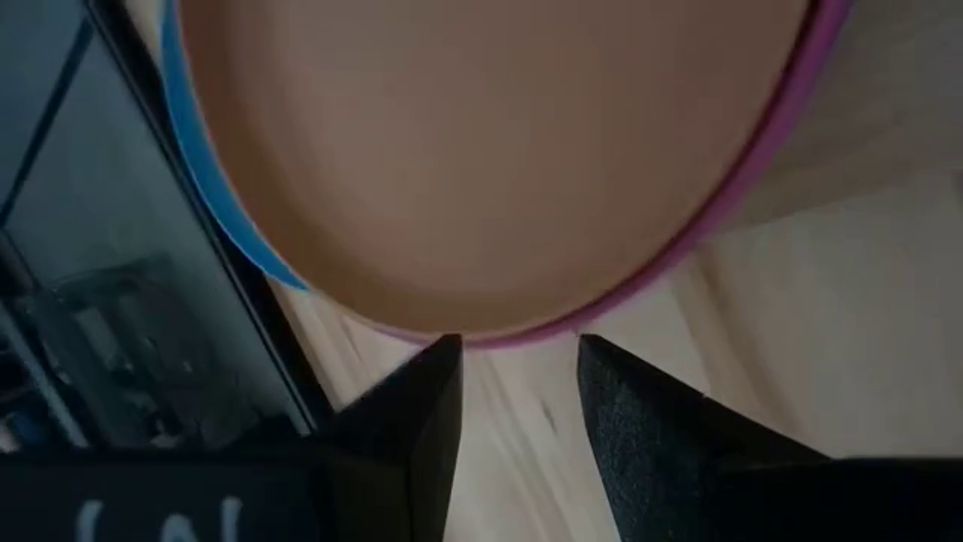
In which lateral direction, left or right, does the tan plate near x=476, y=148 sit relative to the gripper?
left
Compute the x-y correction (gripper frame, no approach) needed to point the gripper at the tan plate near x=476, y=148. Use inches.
0.5 inches left; 1.5 inches up
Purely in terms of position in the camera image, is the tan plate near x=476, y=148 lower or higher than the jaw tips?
higher
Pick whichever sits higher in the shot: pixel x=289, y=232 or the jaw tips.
pixel x=289, y=232
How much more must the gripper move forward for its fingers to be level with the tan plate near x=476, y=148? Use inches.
3.1 inches
